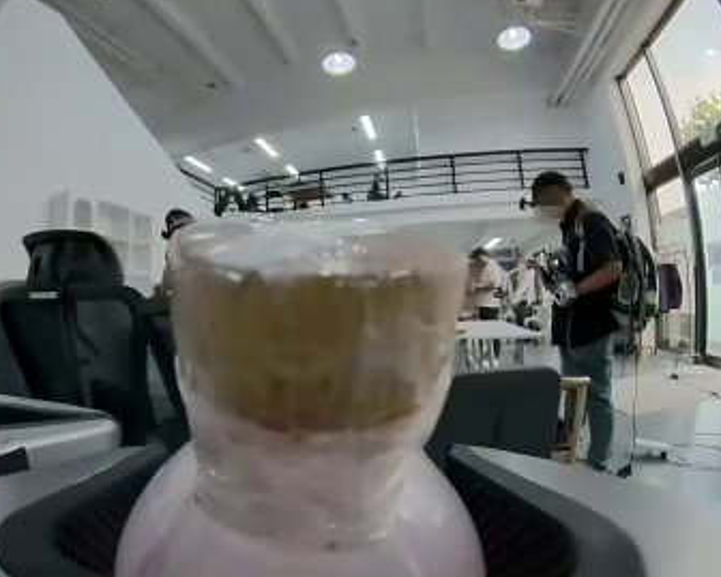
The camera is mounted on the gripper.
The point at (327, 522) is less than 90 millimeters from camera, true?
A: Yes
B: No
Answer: A: Yes
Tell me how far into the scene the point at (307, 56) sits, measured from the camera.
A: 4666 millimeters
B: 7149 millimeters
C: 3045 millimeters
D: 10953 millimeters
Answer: A: 4666 millimeters
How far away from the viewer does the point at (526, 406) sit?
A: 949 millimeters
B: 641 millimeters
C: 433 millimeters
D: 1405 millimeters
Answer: B: 641 millimeters
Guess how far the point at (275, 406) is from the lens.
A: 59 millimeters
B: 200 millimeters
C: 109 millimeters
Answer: A: 59 millimeters
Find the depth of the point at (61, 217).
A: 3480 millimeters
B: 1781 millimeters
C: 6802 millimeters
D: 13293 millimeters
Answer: B: 1781 millimeters
